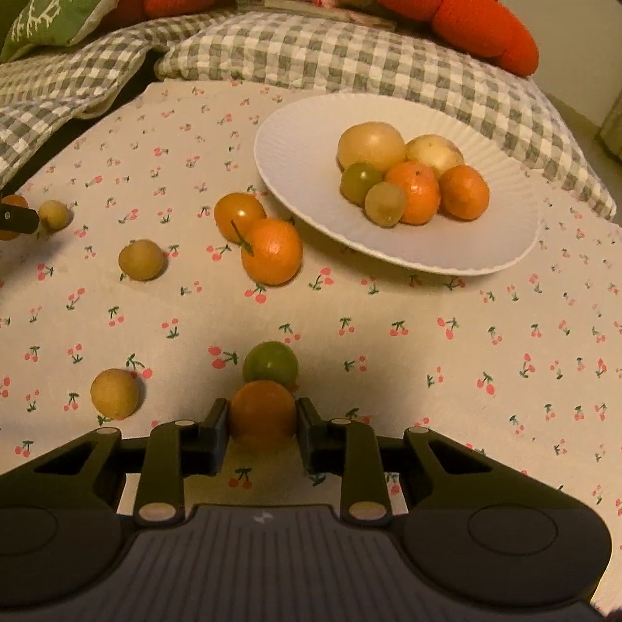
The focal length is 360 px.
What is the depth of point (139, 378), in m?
0.18
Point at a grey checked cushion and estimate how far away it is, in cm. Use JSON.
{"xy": [271, 48], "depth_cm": 32.0}
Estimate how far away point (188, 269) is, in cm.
21.9
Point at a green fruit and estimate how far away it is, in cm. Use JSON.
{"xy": [271, 359], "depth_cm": 16.4}
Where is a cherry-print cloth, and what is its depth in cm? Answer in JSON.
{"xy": [526, 363], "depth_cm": 18.1}
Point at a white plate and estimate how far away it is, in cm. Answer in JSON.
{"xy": [294, 143], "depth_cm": 23.7}
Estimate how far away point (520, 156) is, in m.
0.28
